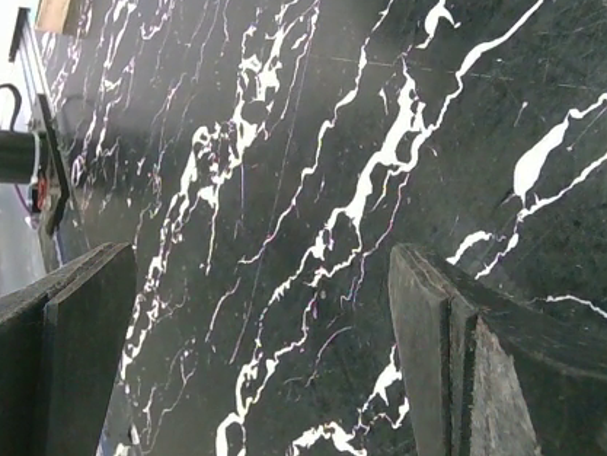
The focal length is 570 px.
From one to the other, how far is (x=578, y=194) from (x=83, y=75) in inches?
20.50

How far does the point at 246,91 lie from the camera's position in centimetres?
31.4

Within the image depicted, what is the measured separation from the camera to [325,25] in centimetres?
26.0

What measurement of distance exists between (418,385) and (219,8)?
0.925 feet

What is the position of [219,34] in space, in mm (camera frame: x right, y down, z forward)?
(-52, -118, 340)

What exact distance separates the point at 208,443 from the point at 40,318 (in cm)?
26.5

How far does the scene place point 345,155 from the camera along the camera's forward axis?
0.247 metres

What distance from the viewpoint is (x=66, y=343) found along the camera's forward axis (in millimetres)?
104

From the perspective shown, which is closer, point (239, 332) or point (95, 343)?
point (95, 343)

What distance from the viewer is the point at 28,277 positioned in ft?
2.365

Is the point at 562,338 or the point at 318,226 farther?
the point at 318,226

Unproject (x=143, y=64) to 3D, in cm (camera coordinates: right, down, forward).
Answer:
(-12.5, -12.7, 43.6)

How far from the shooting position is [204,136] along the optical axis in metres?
0.352

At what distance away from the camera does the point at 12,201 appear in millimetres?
830

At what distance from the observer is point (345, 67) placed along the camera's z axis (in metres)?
0.248

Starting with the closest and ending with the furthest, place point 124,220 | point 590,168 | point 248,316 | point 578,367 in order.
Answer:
point 578,367 < point 590,168 < point 248,316 < point 124,220

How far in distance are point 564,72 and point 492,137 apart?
3.0 centimetres

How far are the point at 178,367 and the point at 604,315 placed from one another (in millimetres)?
274

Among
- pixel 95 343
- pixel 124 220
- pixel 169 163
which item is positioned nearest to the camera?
pixel 95 343

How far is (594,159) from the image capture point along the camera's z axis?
0.535 ft

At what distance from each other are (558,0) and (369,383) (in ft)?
0.506

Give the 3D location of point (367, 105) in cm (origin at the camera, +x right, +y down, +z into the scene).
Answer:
(2.7, -5.1, 23.7)

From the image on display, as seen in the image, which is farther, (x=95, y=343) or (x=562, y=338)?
(x=95, y=343)
